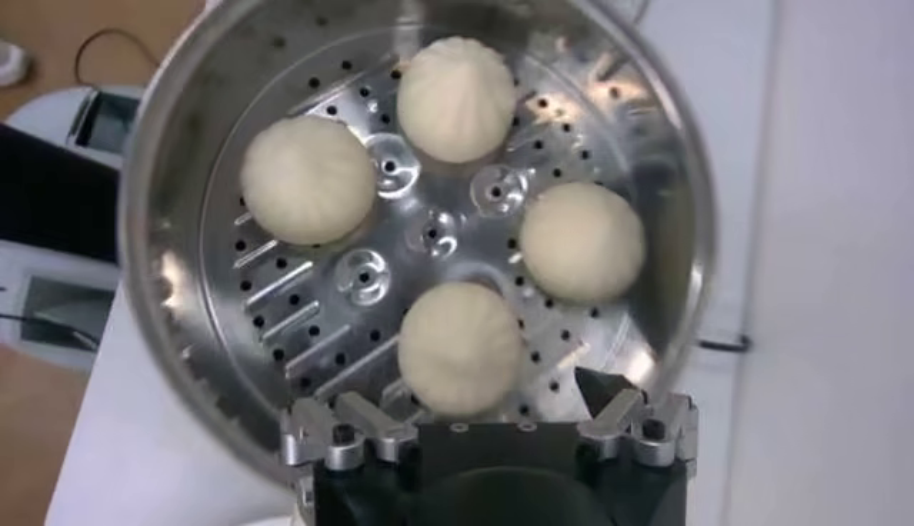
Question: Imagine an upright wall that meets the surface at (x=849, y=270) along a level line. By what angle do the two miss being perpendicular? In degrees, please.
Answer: 0 deg

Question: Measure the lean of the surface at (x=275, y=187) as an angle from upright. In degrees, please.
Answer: 63 deg

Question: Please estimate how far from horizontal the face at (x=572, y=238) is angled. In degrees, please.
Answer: 18 deg

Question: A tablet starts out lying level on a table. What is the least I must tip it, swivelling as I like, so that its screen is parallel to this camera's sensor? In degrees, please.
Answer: 10 deg

